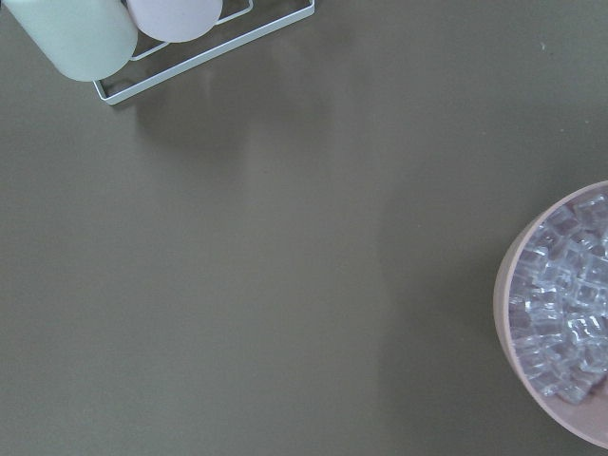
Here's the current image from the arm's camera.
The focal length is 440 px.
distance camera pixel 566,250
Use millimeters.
About 355 mm.
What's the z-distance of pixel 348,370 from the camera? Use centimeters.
About 41.2 cm.
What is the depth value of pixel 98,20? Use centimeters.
About 30.9 cm.
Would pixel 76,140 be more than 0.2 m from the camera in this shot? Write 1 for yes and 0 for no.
1
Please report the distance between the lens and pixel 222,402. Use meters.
About 0.414 m.
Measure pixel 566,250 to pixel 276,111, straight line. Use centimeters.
About 28.2 cm.
